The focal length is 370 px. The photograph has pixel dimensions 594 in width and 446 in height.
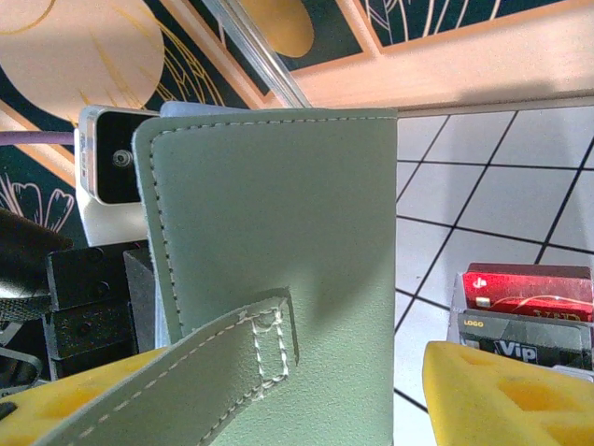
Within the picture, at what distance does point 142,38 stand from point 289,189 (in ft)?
2.311

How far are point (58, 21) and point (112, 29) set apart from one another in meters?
0.078

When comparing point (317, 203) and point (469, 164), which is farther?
point (469, 164)

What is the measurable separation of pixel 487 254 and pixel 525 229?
1.84 inches

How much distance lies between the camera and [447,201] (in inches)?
18.74

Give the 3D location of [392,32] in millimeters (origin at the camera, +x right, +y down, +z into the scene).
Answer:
(147, -293, 566)

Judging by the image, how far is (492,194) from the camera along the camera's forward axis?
0.442m

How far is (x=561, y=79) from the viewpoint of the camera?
0.469 meters

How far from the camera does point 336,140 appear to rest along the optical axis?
0.095 m

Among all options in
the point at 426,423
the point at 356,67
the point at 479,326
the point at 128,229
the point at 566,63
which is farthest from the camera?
the point at 356,67

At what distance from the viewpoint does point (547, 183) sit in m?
0.406

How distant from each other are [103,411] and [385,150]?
8.9 centimetres

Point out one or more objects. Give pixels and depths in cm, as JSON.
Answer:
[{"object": "card box", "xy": [526, 312], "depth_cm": 29.1}]

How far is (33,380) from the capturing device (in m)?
0.225

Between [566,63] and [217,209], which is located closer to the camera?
[217,209]

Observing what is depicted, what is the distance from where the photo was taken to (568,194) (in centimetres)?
38.6

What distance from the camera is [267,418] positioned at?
95 mm

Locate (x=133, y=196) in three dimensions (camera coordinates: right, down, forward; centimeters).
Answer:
(-7.5, -1.2, 16.7)
